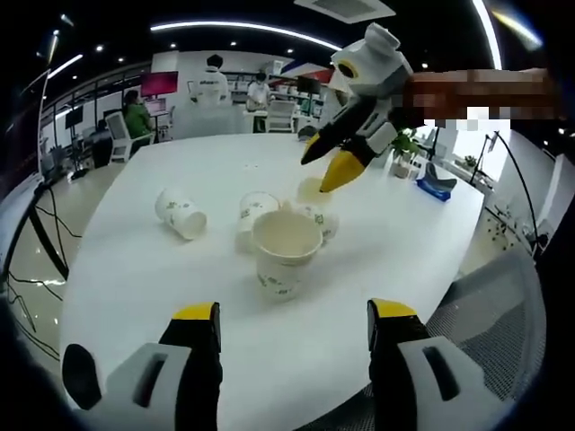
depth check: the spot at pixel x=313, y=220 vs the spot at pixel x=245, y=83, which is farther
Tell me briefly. The more distant is the spot at pixel x=245, y=83.
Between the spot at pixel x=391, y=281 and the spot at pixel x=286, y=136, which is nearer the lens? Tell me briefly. The spot at pixel x=391, y=281, it seems.
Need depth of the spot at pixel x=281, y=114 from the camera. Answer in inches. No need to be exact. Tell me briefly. It's 105 inches away.
